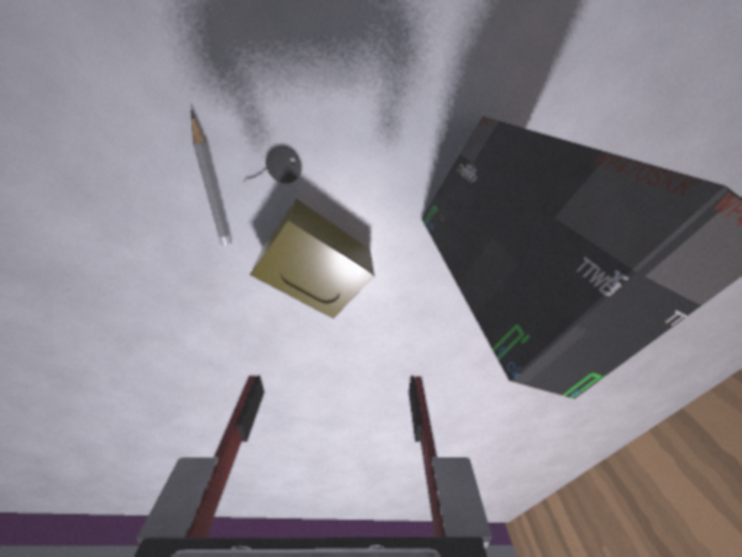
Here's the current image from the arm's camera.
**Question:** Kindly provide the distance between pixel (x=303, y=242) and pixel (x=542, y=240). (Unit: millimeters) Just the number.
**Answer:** 142

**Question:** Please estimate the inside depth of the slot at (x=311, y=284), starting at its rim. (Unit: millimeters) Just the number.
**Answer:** 3

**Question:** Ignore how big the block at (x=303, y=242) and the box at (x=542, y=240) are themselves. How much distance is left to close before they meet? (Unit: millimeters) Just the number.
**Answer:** 49

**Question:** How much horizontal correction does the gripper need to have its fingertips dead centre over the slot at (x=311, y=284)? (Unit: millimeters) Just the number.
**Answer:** 23

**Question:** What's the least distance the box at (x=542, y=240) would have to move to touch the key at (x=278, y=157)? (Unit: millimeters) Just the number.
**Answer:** 100

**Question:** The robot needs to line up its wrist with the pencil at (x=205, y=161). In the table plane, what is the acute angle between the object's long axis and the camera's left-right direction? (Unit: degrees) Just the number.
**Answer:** 88

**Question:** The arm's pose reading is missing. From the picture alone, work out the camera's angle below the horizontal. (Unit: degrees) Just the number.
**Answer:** 55

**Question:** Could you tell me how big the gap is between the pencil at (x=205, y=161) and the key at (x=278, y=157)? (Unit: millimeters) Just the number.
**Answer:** 18

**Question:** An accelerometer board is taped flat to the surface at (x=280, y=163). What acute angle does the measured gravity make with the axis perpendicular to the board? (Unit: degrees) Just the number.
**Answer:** 0

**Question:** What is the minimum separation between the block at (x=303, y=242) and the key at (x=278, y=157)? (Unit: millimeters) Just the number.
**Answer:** 13

